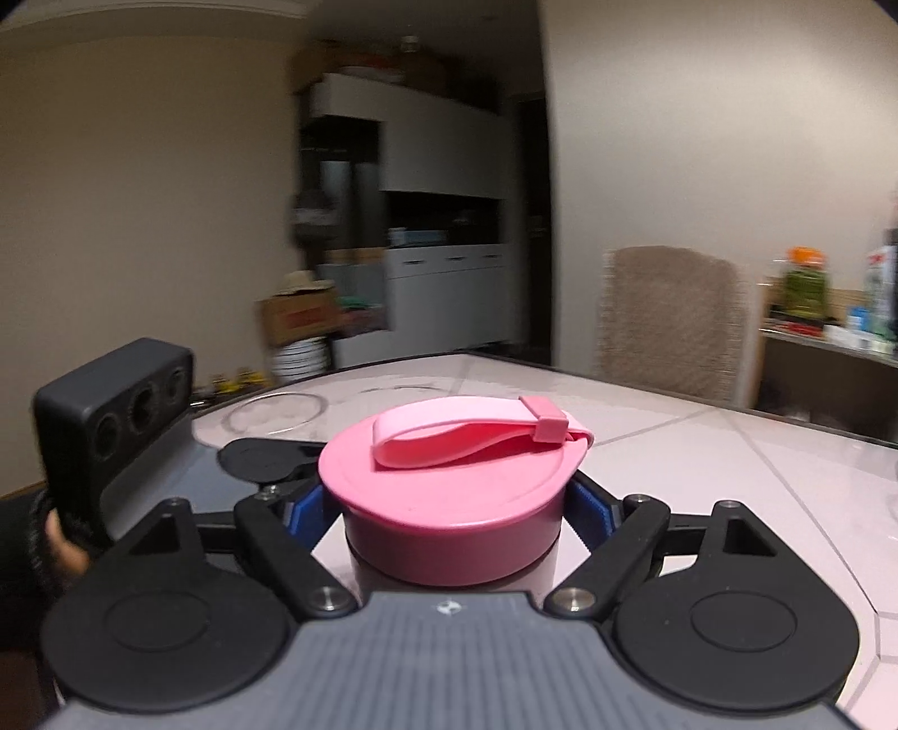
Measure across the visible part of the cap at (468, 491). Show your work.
Real size ≈ 6.5 cm
Edges: (329, 491), (564, 491)
Size in pixels = 564 − 329 = 235 px
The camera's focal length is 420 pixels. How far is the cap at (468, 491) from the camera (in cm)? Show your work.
Distance = focal length × real size / size in pixels = 420 × 6.5 / 235 = 11.6 cm
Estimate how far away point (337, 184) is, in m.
2.269
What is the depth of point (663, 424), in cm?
44.7
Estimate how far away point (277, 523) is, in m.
0.084
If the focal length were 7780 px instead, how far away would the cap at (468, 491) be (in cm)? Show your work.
Distance = focal length × real size / size in pixels = 7780 × 6.5 / 235 = 215.2 cm
